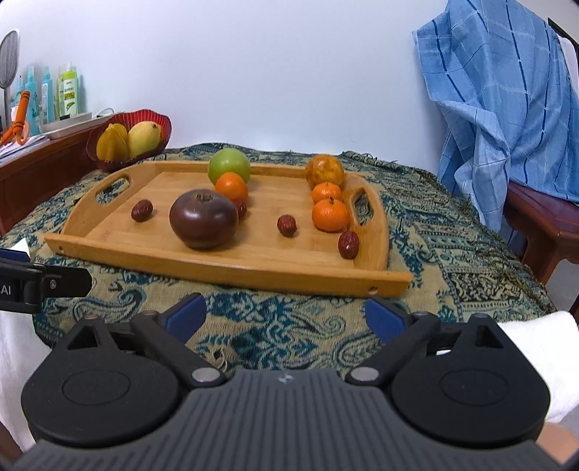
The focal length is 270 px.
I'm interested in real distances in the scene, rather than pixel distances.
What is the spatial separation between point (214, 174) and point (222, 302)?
0.189m

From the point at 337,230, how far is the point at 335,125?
0.524m

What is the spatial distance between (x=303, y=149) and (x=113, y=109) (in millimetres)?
646

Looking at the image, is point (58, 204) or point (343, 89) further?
point (343, 89)

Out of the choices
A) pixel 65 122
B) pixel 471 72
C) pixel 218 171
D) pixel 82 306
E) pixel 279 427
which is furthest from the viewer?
pixel 471 72

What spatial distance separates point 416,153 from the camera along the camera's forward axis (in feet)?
2.415

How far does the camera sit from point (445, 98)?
558 millimetres

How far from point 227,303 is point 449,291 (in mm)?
209

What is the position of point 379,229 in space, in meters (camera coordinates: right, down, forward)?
(0.087, -0.005, 0.252)

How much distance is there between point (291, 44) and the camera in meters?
0.603

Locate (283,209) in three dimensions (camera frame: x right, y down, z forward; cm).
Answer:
(-0.7, -3.3, 33.4)

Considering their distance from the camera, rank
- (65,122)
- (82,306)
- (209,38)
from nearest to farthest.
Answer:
1. (82,306)
2. (65,122)
3. (209,38)

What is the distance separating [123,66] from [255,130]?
0.505 meters

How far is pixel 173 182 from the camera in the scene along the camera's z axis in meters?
0.395

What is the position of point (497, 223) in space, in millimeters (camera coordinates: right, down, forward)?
(496, -25, 509)

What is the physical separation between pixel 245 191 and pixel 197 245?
10.2cm

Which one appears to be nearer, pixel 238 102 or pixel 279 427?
pixel 279 427

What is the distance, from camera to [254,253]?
0.837ft

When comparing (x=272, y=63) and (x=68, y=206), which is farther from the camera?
(x=272, y=63)

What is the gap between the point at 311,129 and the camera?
0.722m

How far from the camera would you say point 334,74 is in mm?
640

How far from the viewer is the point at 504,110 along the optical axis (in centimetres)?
48.6

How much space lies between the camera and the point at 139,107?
69.3cm
